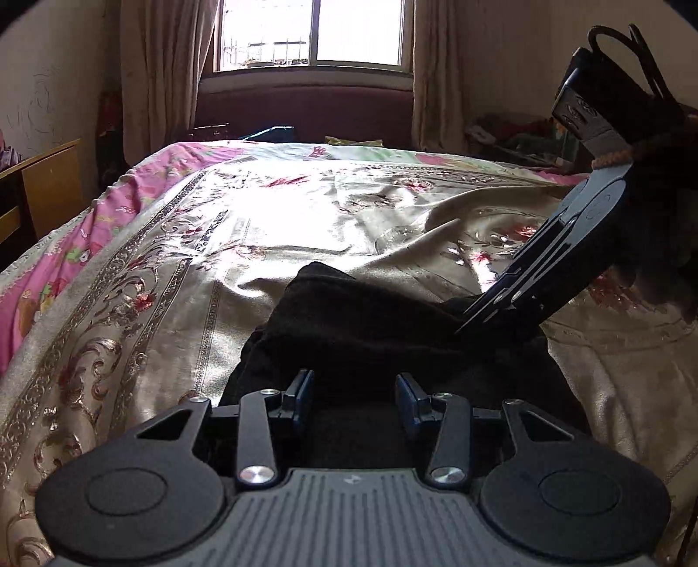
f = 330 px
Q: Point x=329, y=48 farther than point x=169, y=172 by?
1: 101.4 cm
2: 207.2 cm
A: 1
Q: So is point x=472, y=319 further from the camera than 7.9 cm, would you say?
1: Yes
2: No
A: 1
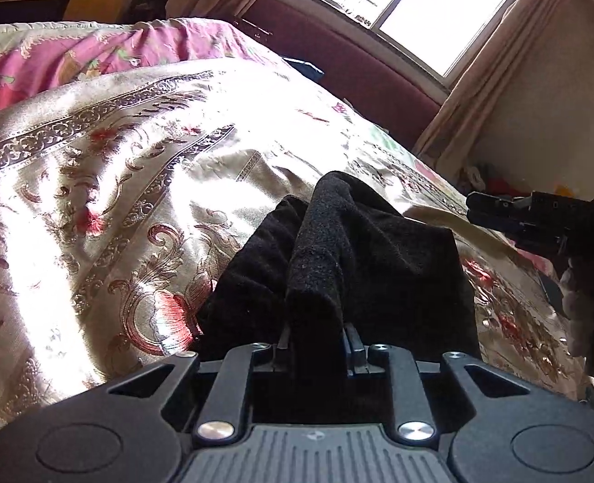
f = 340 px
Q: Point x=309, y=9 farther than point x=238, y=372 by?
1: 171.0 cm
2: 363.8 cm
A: 1
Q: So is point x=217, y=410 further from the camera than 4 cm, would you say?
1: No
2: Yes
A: 2
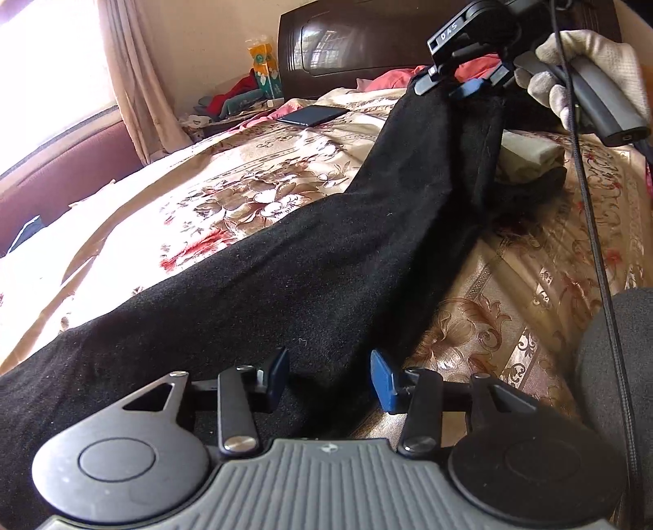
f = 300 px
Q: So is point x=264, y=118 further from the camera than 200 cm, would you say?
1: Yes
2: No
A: 2
